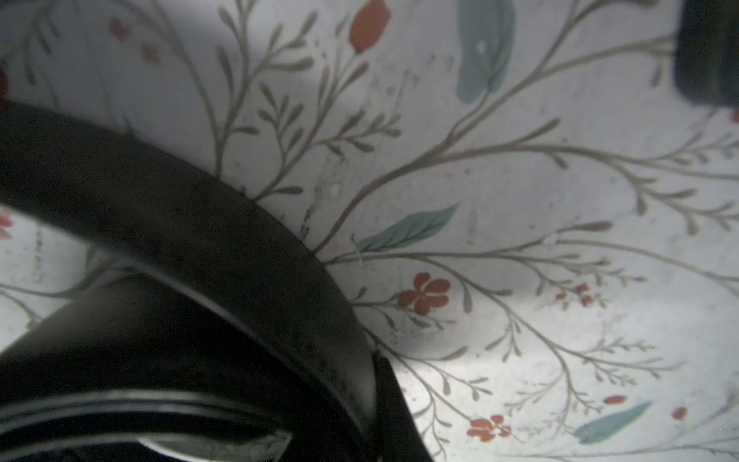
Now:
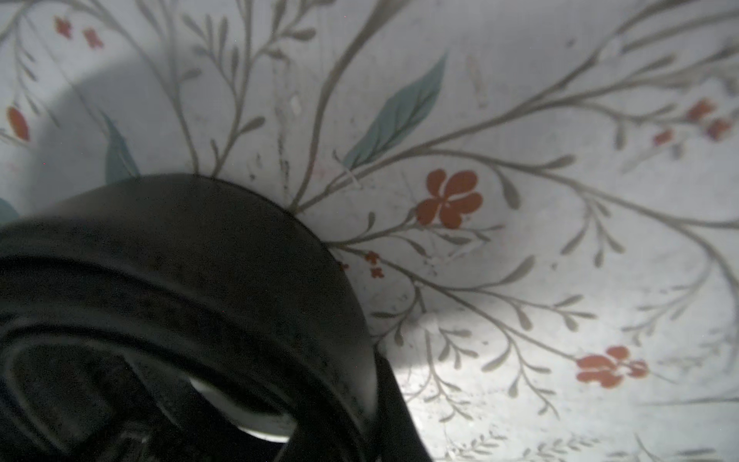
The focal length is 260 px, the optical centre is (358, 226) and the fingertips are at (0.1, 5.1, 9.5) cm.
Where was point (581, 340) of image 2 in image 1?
[478, 407]
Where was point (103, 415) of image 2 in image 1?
out of view
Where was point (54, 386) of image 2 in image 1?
out of view
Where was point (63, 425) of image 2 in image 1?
out of view
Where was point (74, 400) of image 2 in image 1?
out of view
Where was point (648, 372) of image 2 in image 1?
[510, 434]
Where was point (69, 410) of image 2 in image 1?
out of view
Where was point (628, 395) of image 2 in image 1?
[494, 448]
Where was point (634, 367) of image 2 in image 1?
[503, 430]
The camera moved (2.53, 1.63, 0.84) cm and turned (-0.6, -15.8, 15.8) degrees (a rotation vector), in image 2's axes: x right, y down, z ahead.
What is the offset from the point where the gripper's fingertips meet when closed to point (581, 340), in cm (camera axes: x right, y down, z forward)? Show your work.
Same point in image 1: (478, 407)
Lens distortion: small
Without the rotation = (478, 407) rotated by (0.6, 15.8, -15.8) degrees = (638, 384)
Parallax in x = 638 - 581 = 57 px
Pixels from centre = 638 - 358 = 280 px
Depth = (focal length * move right - pixels from centre * move ahead) / parallax = (260 * 2.53 - 280 * 0.84) / 57 = (657.8 - 235.2) / 57 = 422.6 / 57 = 7.4 cm
Right of the camera ≈ 6.4 cm
Down from the camera ≈ 3.1 cm
From the fingertips = (right, down, depth) - fingertips = (6.4, 3.1, 7.4) - (0.1, 5.1, 9.5) = (6.3, -2.0, -2.1) cm
If I closed now, would that point be between the fingertips? no
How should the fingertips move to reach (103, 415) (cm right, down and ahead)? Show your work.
Same point in image 1: out of view, so can't triangulate
Depth ≈ 9.2 cm
Right of the camera ≈ -9.1 cm
Down from the camera ≈ 6.3 cm
From the fingertips = (right, down, depth) - fingertips = (-9.1, 6.3, 9.2) - (0.1, 5.1, 9.5) = (-9.2, 1.2, -0.3) cm
If I closed now, would that point be between the fingertips? no
